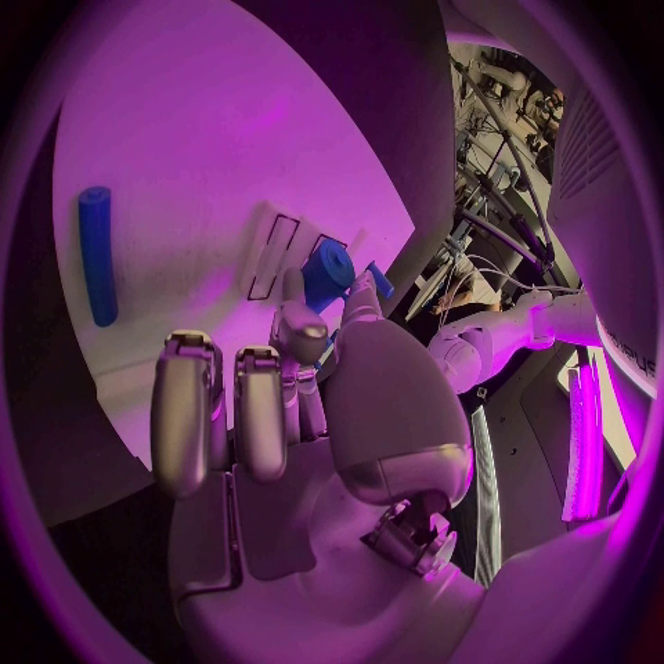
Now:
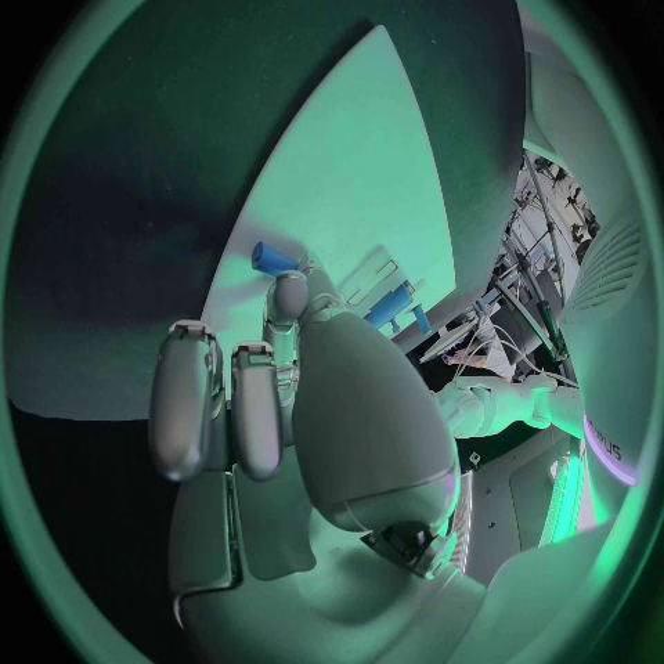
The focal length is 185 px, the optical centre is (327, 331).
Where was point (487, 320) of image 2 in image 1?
[462, 255]
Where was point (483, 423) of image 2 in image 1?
[481, 368]
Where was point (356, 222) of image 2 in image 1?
[199, 192]
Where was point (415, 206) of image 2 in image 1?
[293, 128]
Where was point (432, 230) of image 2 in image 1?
[343, 156]
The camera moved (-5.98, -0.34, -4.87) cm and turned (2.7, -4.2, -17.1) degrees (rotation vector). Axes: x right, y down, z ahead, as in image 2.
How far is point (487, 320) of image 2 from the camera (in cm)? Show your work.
In image 1: (462, 255)
Lens distortion: too large to triangulate
Estimated depth ≈ 110.9 cm
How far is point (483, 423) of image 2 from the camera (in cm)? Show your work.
In image 1: (481, 368)
Lens distortion: too large to triangulate
Estimated depth ≈ 30.6 cm
